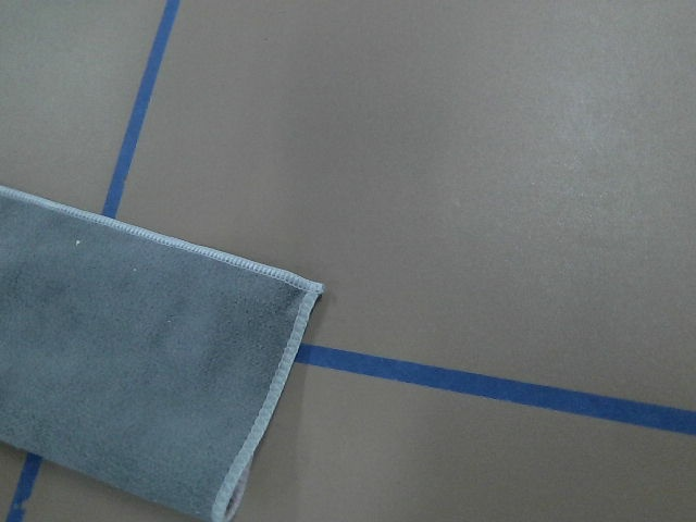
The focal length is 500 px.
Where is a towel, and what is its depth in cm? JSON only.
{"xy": [148, 343], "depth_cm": 27.5}
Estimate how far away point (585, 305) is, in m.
0.24
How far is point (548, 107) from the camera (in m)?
0.27
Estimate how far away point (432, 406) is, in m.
0.24
